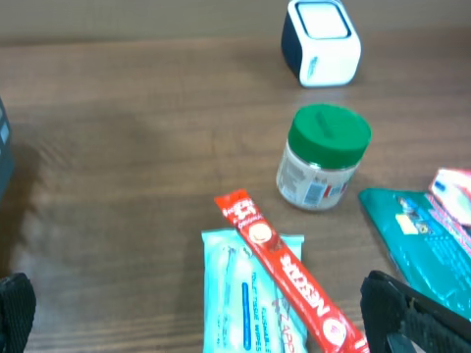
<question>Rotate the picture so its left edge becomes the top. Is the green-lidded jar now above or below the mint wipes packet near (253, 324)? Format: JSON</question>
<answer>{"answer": "below"}</answer>
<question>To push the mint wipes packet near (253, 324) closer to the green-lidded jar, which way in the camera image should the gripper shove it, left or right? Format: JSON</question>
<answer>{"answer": "right"}</answer>
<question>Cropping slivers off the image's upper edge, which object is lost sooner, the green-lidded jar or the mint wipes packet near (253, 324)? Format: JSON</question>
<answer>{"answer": "the green-lidded jar"}</answer>
